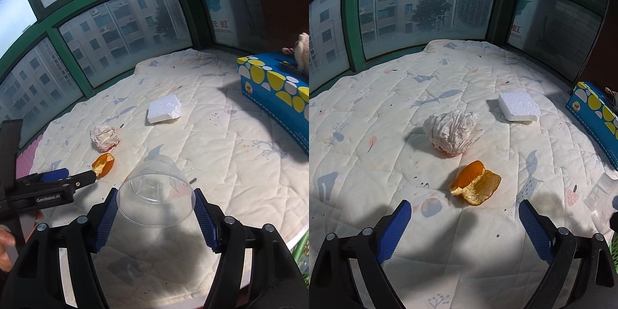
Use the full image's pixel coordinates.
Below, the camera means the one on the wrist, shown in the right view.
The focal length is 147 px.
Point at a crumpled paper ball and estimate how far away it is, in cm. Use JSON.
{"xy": [452, 133], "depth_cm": 14.9}
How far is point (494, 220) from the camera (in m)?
0.146
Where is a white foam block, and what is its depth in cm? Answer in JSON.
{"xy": [519, 105], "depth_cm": 21.5}
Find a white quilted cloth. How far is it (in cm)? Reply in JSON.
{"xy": [369, 142], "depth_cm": 18.0}
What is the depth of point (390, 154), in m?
0.175
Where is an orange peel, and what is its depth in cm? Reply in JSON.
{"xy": [476, 184], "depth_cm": 14.8}
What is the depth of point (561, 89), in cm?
35.6
